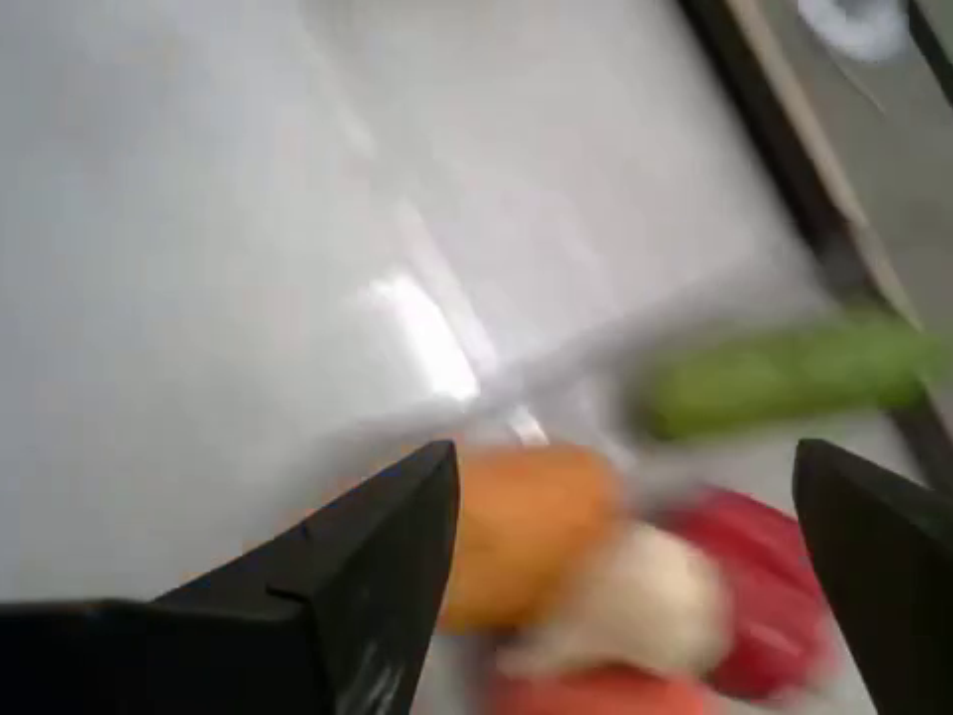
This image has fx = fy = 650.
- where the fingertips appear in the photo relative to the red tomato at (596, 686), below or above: above
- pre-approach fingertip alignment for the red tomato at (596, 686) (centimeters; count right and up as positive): (0, -11)
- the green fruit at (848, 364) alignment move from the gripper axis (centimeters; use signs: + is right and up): (10, -4)
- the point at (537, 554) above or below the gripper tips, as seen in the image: below
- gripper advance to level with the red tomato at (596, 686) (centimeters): 6
